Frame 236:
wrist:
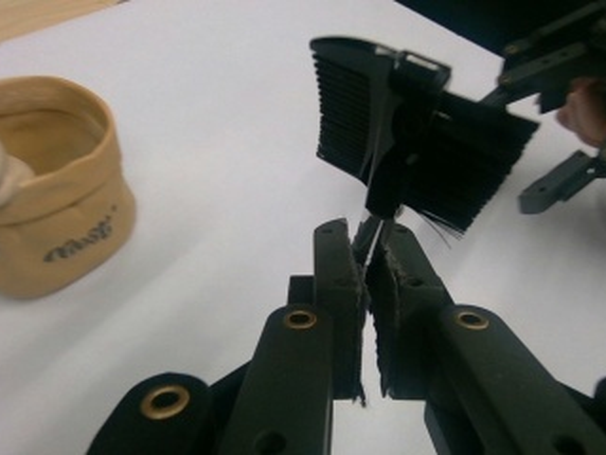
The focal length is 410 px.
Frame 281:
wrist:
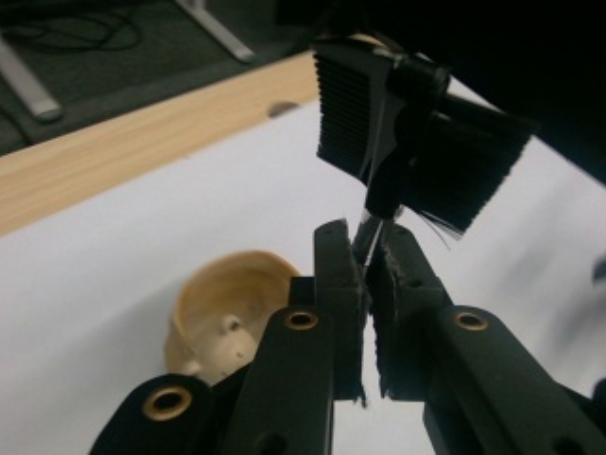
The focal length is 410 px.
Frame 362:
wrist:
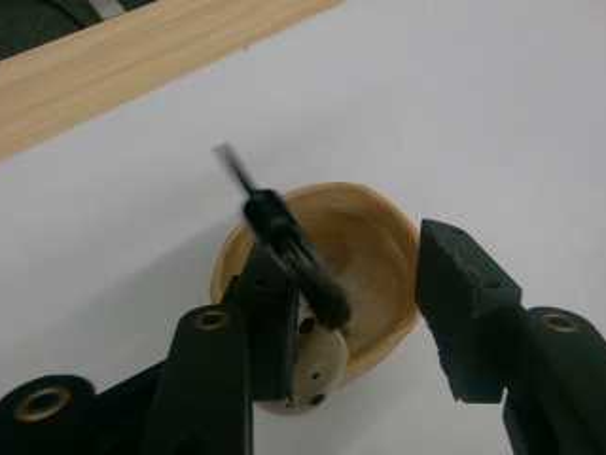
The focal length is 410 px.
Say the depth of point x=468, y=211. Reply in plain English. Close to 0.244 m.
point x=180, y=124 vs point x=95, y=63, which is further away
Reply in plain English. That would be point x=95, y=63.
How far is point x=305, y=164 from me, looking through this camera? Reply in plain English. Approximately 0.252 m.
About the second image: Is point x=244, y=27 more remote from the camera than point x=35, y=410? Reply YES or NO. YES.
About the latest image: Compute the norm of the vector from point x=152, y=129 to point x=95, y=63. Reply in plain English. About 0.093 m, straight-line.
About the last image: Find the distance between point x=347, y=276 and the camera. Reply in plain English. 0.193 m.
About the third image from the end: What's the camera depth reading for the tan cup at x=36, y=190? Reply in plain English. 0.168 m.
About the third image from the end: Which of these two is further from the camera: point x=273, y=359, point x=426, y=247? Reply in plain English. Point x=426, y=247 sits farther back.
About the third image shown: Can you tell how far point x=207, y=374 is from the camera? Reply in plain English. 0.060 m or so.
